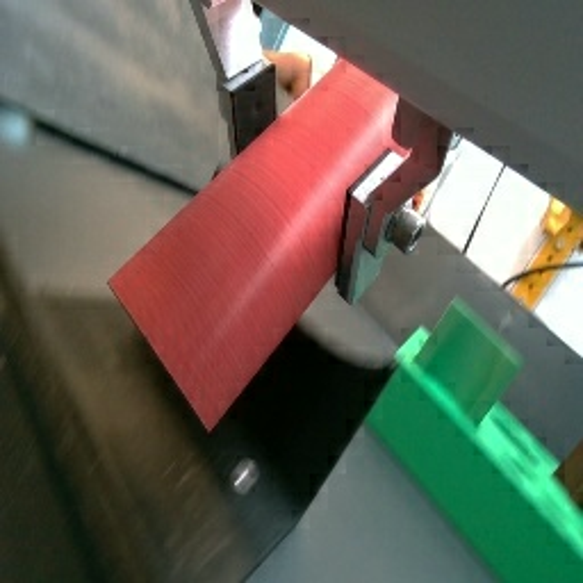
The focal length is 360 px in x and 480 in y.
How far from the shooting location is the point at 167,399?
0.155 meters

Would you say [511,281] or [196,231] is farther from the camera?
[511,281]

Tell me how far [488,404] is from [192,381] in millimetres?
249

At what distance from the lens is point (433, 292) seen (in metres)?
0.543

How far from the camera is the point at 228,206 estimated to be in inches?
4.38

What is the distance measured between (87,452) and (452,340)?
26.2cm

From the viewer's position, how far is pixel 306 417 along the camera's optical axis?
16.0cm

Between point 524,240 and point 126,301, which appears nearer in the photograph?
point 126,301

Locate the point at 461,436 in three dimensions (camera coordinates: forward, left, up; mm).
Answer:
(258, -129, -79)

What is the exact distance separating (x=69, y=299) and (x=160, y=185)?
22.5 centimetres

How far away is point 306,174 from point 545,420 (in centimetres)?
51.0

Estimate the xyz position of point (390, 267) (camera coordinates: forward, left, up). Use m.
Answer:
(0.572, -0.170, 0.029)

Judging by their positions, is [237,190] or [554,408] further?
[554,408]

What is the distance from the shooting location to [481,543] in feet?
0.825

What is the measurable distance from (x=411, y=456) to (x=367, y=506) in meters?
0.079

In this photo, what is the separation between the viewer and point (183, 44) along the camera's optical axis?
0.428 m

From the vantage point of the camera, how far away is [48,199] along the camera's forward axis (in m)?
0.220

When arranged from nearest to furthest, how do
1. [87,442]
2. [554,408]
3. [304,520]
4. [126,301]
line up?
[126,301] → [87,442] → [304,520] → [554,408]

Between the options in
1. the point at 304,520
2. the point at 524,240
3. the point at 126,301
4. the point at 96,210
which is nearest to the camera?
the point at 126,301

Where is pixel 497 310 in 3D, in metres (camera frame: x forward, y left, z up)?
(0.510, -0.307, -0.021)

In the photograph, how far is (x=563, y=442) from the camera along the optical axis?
0.454m

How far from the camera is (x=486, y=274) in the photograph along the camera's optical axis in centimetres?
52.3
